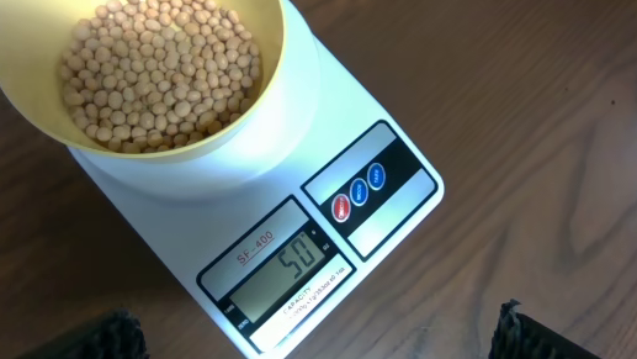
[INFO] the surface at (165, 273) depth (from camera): 220mm
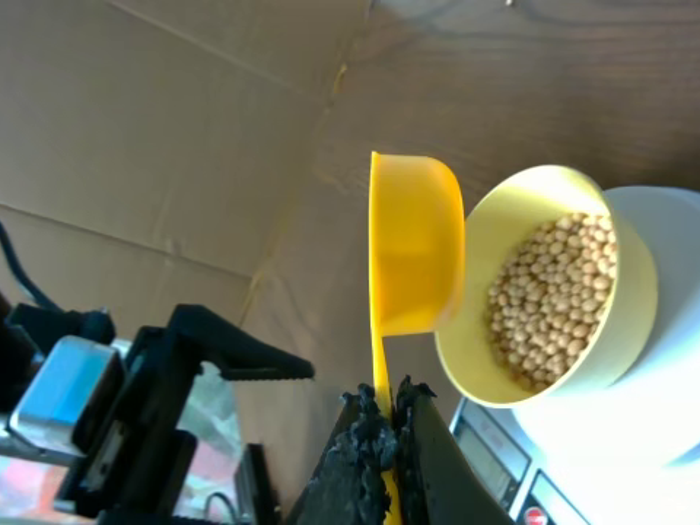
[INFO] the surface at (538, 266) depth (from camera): 251mm
